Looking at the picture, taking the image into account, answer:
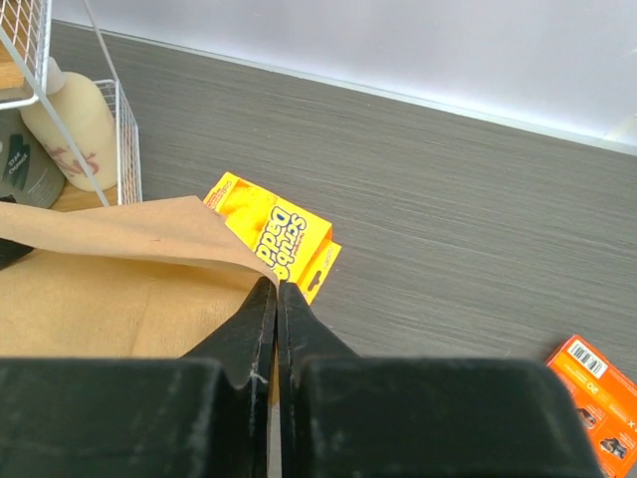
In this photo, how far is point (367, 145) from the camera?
55.9 cm

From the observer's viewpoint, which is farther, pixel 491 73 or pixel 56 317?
pixel 491 73

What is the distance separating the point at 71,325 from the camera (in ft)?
0.475

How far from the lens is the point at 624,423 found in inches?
16.31

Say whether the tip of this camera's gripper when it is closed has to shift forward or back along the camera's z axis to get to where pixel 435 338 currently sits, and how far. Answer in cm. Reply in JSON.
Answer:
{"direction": "forward", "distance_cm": 30.9}

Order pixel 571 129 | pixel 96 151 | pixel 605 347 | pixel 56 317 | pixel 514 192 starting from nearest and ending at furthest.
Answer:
pixel 56 317 < pixel 96 151 < pixel 605 347 < pixel 514 192 < pixel 571 129

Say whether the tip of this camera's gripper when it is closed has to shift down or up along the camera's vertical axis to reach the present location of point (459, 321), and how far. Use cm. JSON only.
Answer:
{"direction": "down", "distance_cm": 7.0}

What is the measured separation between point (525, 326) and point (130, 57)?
24.19 inches

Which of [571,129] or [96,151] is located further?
[571,129]

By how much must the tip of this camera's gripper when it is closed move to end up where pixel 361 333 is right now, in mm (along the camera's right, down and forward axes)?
(59, 81, 305)

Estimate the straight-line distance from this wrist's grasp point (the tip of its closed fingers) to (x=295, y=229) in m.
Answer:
0.304

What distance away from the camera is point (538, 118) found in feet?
1.966

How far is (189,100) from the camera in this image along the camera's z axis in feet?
1.869

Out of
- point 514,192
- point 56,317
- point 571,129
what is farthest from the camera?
point 571,129

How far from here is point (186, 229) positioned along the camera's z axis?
0.154m

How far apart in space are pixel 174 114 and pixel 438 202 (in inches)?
14.04

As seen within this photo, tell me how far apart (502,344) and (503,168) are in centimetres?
22.6

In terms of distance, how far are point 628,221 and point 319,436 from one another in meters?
0.633

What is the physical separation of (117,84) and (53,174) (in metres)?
0.124

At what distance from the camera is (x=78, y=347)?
0.466 ft

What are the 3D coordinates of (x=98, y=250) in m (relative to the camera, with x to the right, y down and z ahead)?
(-0.071, 0.004, 0.133)

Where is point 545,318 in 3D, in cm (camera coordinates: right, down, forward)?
(24.3, 8.5, 47.9)

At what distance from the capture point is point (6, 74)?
0.795 feet

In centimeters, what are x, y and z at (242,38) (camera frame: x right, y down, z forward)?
(-10.7, -28.1, 59.4)

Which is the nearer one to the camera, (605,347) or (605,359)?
(605,359)

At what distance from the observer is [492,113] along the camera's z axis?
0.601 m

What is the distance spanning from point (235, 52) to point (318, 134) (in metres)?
0.186
